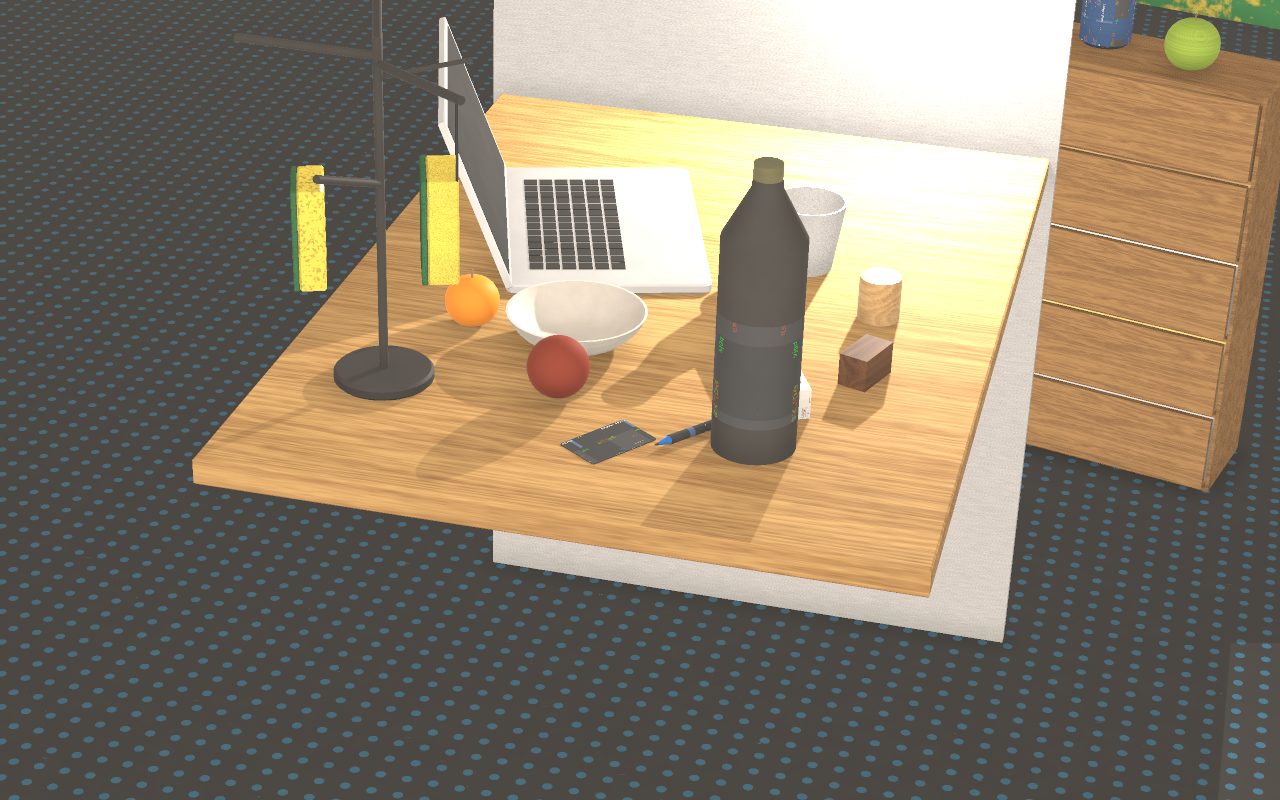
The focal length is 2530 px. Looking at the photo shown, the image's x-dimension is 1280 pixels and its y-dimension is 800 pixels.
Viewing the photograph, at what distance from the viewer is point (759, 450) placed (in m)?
2.55

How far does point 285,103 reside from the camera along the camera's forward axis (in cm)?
542.2

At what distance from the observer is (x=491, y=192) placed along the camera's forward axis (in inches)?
116.91

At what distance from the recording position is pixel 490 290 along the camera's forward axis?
2.79m

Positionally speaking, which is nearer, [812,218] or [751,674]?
[812,218]

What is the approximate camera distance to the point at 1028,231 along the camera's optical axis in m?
3.09

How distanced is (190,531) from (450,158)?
4.832 ft

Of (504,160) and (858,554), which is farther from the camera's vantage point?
(504,160)

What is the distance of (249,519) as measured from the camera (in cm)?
388.8

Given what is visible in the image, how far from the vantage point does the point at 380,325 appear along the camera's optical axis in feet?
8.74

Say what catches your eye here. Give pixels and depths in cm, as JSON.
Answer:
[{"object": "bottle", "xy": [760, 323], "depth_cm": 248.0}, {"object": "bowl", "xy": [578, 313], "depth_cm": 282.9}]

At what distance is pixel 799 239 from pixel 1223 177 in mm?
1536

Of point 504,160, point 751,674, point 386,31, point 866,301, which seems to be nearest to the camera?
point 866,301

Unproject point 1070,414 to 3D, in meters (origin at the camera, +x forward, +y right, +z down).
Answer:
(4.096, 0.696, 0.023)

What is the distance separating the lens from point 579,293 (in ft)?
9.31

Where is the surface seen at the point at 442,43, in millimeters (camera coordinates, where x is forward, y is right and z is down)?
(3009, -235, -424)

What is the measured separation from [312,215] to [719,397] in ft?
1.46

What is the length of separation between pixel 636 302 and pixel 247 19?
130.07 inches
